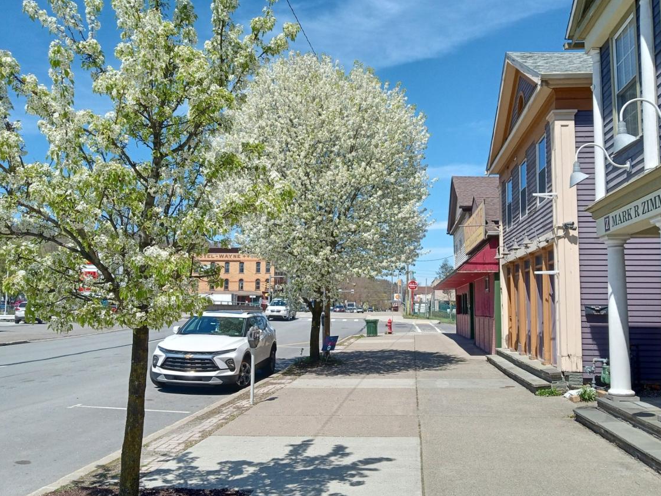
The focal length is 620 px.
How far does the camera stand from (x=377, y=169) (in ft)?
51.4

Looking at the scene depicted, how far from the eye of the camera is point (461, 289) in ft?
103

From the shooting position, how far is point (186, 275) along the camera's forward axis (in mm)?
4471

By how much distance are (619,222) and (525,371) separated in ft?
18.8

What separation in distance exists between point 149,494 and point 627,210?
6695mm

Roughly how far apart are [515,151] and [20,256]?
46.2 feet

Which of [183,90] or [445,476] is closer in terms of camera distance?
[183,90]

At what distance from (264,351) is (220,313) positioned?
1.41 meters

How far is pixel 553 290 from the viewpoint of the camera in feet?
41.0

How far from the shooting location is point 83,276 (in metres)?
4.83

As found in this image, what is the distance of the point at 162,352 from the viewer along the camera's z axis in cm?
1245

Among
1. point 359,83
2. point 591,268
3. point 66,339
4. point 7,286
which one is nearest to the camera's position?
point 7,286

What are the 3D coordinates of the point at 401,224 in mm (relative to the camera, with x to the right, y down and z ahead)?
(1843, -607, 16036)

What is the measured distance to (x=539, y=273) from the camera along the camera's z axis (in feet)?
39.2

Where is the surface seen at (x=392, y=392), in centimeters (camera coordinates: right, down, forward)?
(122, 282, 1220)

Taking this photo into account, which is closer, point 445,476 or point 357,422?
point 445,476

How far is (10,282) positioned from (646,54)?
739 cm

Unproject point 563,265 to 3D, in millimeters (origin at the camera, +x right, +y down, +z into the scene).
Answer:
(4315, 327, 11528)

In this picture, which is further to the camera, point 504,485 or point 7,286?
point 504,485

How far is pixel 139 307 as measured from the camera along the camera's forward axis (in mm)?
4532

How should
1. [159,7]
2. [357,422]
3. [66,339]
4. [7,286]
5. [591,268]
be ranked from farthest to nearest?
[66,339], [591,268], [357,422], [159,7], [7,286]

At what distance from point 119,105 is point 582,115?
966 centimetres

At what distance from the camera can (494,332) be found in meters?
18.9
